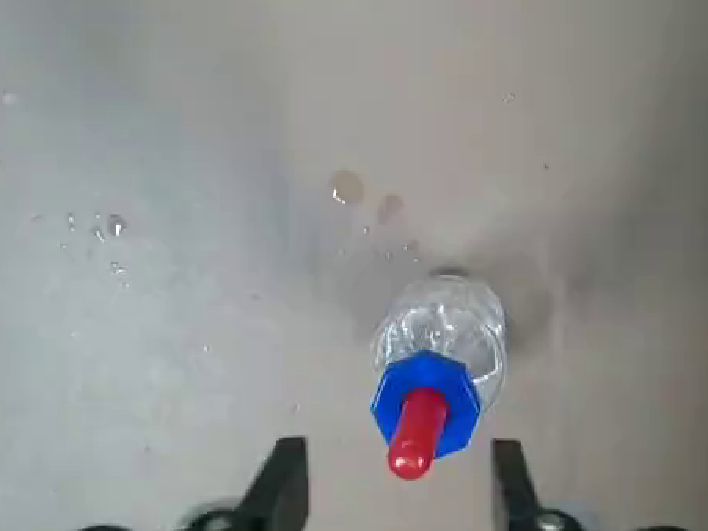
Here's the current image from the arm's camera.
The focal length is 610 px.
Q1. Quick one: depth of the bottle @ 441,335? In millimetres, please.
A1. 236 millimetres

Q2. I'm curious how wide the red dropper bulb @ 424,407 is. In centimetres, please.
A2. 1.3 centimetres

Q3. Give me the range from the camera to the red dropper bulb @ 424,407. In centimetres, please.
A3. 19.4 centimetres

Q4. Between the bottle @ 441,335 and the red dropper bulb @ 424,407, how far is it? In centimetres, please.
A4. 4.6 centimetres

